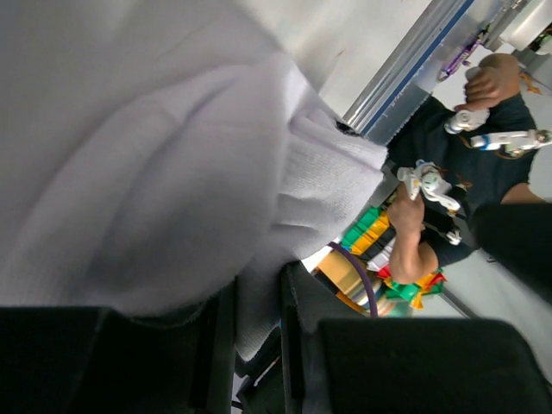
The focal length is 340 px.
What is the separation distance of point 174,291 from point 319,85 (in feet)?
0.303

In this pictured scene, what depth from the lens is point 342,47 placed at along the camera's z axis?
4.66 inches

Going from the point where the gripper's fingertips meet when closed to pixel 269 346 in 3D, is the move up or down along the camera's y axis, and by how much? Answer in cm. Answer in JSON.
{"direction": "down", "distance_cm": 11.2}

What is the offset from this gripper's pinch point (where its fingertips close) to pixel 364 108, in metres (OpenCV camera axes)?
(0.064, -0.083, 0.070)

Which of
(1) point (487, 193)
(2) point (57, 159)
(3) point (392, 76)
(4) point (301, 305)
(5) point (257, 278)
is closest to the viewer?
(2) point (57, 159)

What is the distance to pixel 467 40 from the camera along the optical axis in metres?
0.456

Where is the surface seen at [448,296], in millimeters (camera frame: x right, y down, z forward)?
(1122, 564, 2169)

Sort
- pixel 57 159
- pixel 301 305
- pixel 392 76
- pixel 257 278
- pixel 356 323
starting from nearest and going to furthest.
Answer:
pixel 356 323 → pixel 57 159 → pixel 301 305 → pixel 257 278 → pixel 392 76

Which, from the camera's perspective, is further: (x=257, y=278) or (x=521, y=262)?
(x=257, y=278)

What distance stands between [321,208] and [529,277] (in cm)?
6.0

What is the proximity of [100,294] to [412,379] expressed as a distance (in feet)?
0.207

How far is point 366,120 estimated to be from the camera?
0.824 ft

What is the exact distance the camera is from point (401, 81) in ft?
0.802

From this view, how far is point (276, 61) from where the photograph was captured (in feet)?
0.262

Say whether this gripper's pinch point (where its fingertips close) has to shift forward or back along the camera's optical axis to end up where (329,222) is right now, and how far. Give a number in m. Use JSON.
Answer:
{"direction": "back", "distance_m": 0.030}

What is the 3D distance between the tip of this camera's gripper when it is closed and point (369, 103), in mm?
132

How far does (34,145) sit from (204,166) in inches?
1.25

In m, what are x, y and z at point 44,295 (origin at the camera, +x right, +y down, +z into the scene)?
(-0.044, 0.016, 0.063)

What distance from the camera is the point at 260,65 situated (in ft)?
0.251

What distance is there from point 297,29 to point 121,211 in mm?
61

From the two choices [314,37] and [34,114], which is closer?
[34,114]

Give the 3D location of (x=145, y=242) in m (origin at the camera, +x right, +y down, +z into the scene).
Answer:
(-0.028, 0.007, 0.072)

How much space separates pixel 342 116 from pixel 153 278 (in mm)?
157

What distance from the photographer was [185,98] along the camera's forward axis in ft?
0.212

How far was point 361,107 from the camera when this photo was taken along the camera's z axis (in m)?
0.213

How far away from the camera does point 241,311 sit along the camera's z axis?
111mm

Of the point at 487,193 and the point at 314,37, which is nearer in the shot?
the point at 314,37
